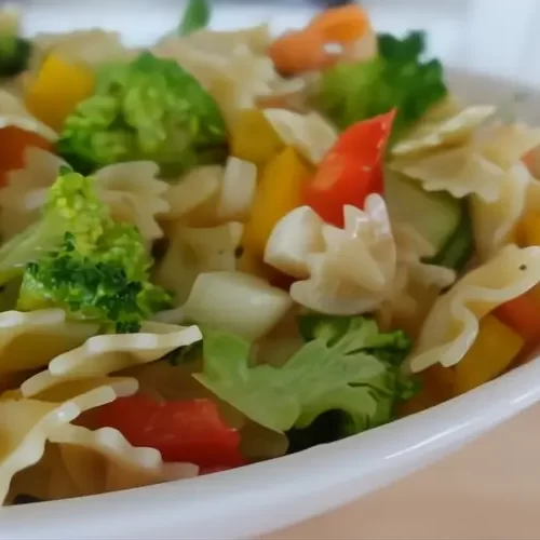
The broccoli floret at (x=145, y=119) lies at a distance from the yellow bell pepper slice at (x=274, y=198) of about 3.7 cm.
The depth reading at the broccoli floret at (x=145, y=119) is 31.5 cm.
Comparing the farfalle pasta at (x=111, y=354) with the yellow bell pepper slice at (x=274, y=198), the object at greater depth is the yellow bell pepper slice.
